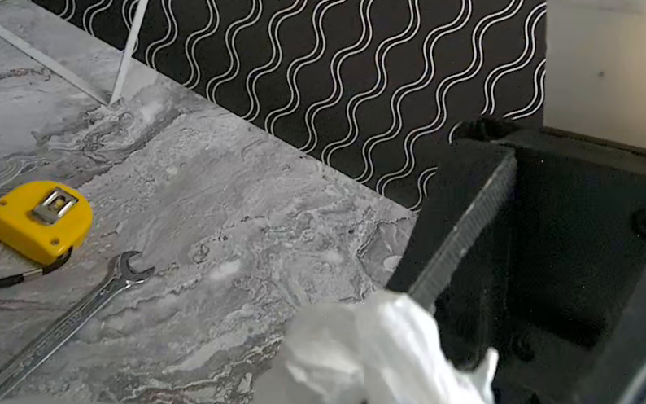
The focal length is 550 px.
The distance from the camera to the wrench @ (67, 322) is 410 mm.
Of the yellow tape measure @ (36, 220) and the spot at (366, 174), the camera is closer to the yellow tape measure @ (36, 220).
From the yellow tape measure @ (36, 220) to the wrench @ (67, 322) it is 72 mm.
The distance from the camera to the spot at (563, 157) is 132 mm.
A straight line from the spot at (442, 207) to the spot at (237, 20) would be 560 mm long.
